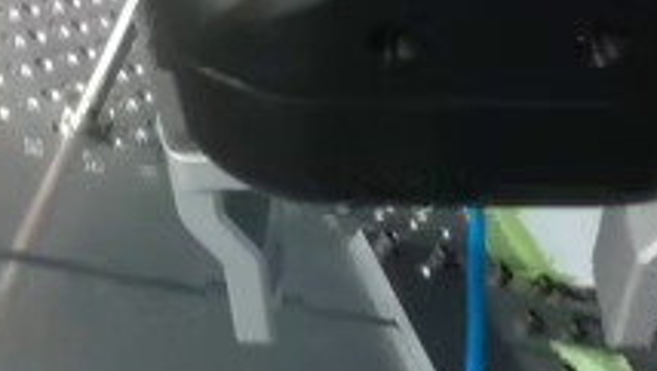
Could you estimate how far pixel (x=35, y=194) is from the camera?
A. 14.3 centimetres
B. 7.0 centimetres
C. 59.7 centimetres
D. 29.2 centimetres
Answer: D
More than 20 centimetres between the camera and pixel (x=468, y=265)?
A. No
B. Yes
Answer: B
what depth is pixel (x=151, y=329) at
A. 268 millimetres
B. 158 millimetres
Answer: A
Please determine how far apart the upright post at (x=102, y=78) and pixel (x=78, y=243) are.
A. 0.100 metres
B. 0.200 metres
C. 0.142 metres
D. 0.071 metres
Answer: D
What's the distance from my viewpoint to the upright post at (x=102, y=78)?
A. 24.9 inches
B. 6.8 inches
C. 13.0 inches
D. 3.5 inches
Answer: C
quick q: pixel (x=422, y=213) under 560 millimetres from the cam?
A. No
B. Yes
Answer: B
